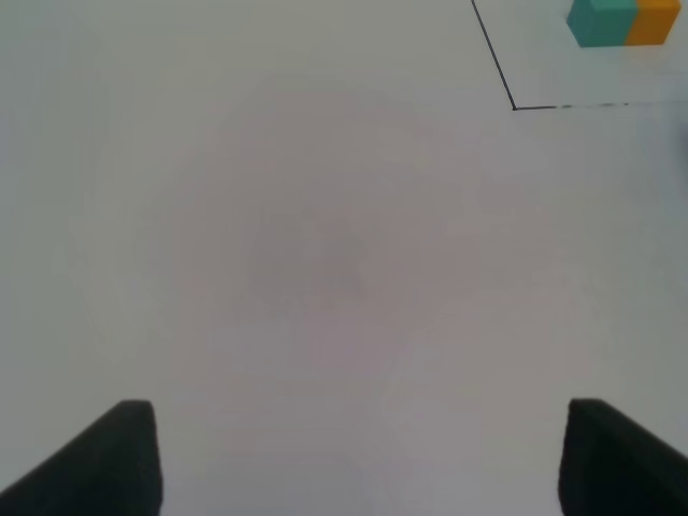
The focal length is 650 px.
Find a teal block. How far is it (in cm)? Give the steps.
Pixel: (598, 22)
Edge pixels: (568, 23), (632, 23)
Size in the image = 632 - 568 = 64 px
Actual size: about 5.3 cm
Distance from the camera = focal length * actual size / size in the image = 650 * 5.3 / 64 = 53.8 cm
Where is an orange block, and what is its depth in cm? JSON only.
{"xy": [650, 27], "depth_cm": 54.7}
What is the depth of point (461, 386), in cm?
36.5
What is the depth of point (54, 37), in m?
0.534
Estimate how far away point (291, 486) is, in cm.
32.8
